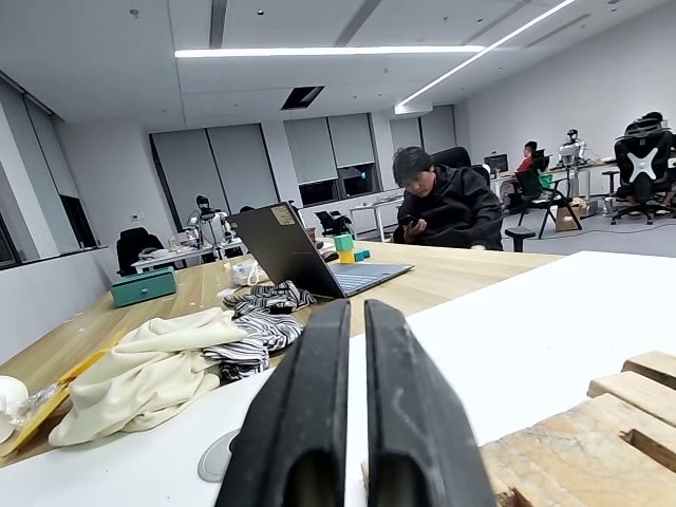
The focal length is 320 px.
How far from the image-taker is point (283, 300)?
0.65 meters

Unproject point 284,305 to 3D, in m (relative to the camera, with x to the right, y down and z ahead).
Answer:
(-0.132, 0.054, 0.645)

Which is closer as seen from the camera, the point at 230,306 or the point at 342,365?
the point at 342,365

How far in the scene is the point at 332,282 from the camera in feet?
2.14

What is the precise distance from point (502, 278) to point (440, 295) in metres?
0.12

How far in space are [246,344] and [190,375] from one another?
0.08 metres

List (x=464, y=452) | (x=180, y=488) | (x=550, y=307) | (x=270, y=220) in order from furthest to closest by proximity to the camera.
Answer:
(x=270, y=220) > (x=550, y=307) > (x=180, y=488) > (x=464, y=452)

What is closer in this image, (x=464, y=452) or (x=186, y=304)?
(x=464, y=452)

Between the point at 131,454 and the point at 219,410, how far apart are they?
0.08 m

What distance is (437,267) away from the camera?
73.7cm

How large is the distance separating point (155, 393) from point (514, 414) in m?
0.35

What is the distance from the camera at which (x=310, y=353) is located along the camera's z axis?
2.79 inches

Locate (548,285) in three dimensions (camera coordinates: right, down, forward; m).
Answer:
(0.302, 0.009, 0.487)

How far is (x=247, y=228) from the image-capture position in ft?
2.49

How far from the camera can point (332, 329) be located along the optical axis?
0.08m

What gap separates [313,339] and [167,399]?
1.164ft

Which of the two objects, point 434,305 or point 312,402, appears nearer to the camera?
point 312,402

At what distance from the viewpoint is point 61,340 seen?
766 millimetres

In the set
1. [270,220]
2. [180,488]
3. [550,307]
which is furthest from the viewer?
[270,220]

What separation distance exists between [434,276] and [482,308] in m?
0.23

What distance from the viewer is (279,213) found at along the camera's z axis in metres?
0.63

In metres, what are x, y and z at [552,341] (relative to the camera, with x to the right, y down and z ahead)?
(0.216, 0.066, 0.342)

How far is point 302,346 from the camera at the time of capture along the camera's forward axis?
0.239 ft
